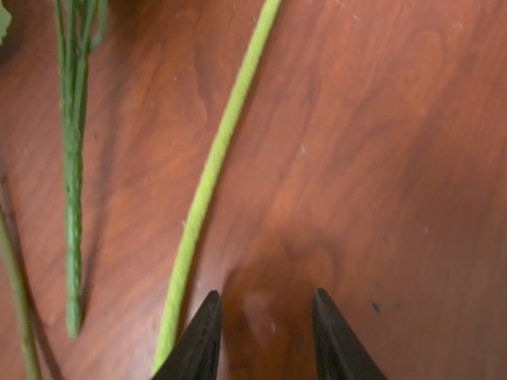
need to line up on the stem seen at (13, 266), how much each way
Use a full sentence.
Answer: Lining up the fingers on the stem seen at (13, 266) means moving them 11.3 centimetres left and 0.2 centimetres up.
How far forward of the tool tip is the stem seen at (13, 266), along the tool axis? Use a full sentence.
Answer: The forward distance from the fingertips along the approach axis to the stem seen at (13, 266) is 1.7 centimetres.
